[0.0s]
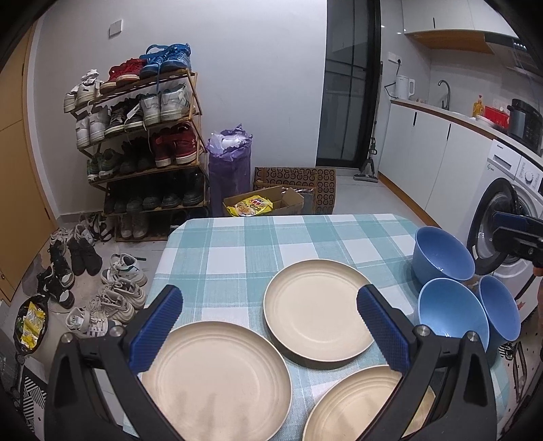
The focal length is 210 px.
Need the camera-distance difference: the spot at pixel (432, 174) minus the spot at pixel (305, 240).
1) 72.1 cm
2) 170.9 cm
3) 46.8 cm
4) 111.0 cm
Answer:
1
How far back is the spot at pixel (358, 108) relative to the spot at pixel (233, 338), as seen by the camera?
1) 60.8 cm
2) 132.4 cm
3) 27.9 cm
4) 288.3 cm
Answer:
2
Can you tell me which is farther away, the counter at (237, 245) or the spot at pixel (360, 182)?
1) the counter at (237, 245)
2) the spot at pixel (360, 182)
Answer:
2
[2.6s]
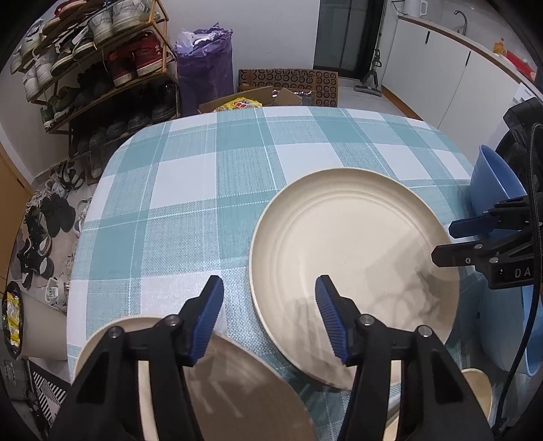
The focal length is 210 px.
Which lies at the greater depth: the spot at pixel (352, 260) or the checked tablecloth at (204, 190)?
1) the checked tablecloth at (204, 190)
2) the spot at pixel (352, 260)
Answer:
1
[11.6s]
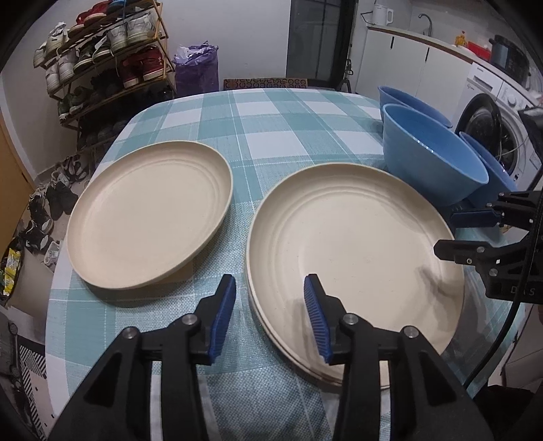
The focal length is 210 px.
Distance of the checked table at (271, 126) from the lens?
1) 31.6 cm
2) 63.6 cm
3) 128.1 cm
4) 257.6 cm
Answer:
1
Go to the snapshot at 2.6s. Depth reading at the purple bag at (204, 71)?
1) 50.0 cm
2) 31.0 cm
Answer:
1
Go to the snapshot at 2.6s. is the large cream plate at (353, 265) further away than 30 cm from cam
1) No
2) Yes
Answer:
1
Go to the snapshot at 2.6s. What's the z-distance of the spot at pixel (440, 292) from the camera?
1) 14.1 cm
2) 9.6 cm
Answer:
1
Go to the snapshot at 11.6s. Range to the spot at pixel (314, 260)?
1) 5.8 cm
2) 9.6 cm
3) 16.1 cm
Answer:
3
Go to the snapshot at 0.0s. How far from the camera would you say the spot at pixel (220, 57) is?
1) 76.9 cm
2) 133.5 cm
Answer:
1
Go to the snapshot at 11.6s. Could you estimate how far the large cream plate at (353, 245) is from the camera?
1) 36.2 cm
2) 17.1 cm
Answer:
2
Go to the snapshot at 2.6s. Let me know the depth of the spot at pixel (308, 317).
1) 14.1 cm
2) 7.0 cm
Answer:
1
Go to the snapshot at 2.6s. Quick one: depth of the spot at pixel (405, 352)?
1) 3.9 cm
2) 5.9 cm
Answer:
2
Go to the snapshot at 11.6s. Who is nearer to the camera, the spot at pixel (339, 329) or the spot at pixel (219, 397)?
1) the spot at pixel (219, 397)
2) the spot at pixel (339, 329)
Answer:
2
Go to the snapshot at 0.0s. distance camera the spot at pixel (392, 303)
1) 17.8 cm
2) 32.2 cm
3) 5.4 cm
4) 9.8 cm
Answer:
2
